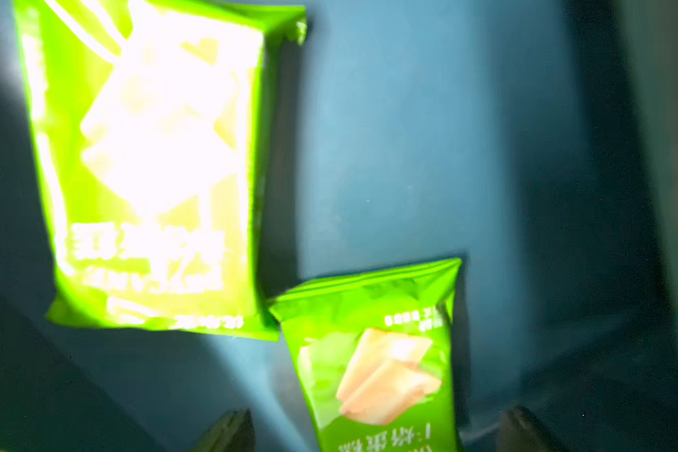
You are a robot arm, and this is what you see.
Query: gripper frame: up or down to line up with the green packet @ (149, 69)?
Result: up
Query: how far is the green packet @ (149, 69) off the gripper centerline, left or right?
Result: left: 57 mm
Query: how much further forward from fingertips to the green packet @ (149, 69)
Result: roughly 30 mm
